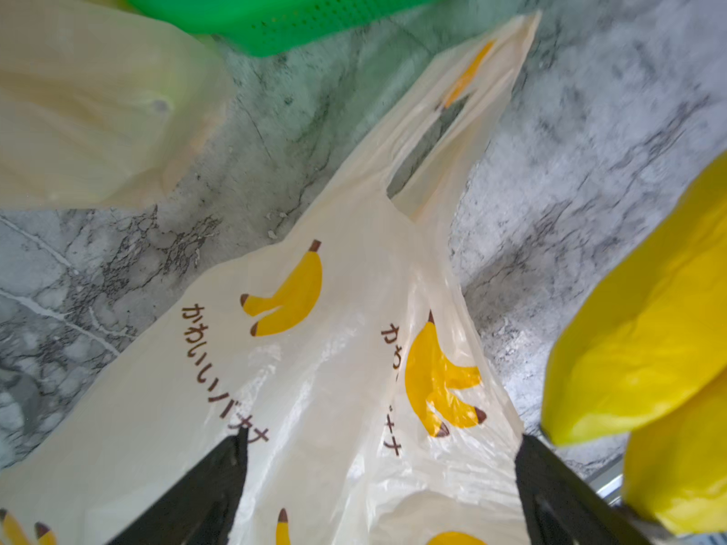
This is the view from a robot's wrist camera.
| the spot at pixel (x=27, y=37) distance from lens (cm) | 11.7 |
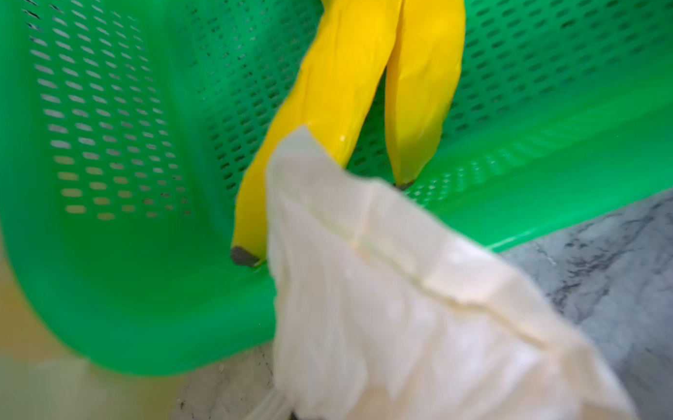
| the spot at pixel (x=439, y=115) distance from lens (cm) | 13.5 |
